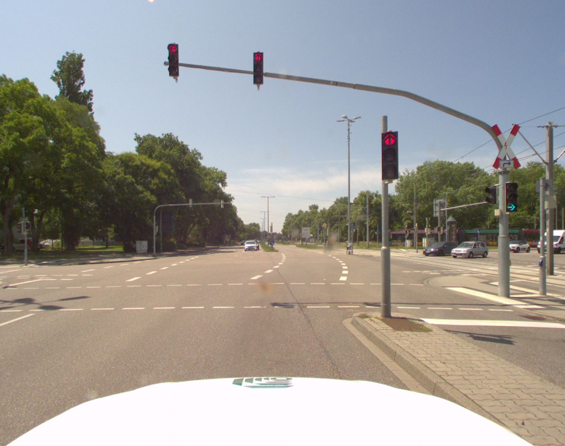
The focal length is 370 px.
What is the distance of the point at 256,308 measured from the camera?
314 inches

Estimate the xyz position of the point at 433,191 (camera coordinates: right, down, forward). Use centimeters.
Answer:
(3085, -633, 7905)

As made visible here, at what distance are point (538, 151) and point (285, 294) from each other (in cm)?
1571

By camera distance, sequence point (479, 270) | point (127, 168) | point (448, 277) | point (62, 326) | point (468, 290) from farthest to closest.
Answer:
point (127, 168) → point (479, 270) → point (448, 277) → point (468, 290) → point (62, 326)

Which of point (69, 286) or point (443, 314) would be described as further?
point (69, 286)

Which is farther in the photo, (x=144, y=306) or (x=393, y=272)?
(x=393, y=272)

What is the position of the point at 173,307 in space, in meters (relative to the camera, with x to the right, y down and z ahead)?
(-2.52, 1.90, 8.11)

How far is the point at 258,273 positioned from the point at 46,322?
1022 cm

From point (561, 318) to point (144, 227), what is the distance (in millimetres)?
43250

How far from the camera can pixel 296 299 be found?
30.1ft

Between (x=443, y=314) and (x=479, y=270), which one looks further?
(x=479, y=270)

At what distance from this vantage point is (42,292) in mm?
10684

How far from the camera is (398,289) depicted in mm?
11660

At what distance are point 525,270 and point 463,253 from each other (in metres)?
13.5

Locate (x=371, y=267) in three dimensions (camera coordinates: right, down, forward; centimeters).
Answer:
(477, 245, 2035)

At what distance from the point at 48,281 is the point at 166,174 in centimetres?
3000

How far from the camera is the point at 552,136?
18.7 meters

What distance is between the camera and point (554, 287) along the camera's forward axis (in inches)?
527

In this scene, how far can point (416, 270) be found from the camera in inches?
762

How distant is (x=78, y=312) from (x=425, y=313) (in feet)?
24.3

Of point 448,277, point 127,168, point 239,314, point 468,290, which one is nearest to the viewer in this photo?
point 239,314

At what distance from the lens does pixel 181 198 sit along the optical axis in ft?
139

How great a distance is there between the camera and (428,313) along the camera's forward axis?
767cm
